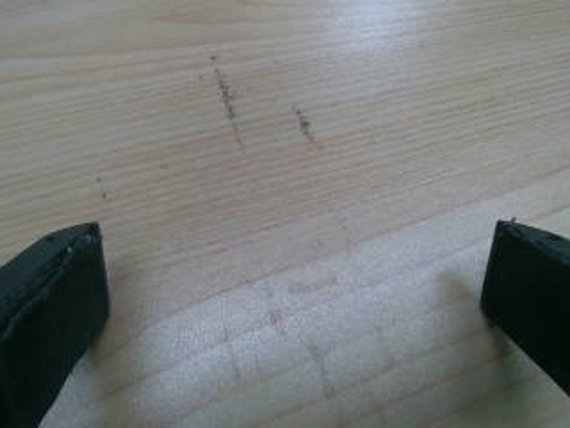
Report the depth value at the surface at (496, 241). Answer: 8.5 centimetres.
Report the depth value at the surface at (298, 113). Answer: 12.5 centimetres.
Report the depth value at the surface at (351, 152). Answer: 12.0 centimetres.
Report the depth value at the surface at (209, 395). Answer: 8.7 centimetres.
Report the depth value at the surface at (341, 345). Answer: 9.4 centimetres.
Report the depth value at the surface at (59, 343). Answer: 6.5 centimetres.
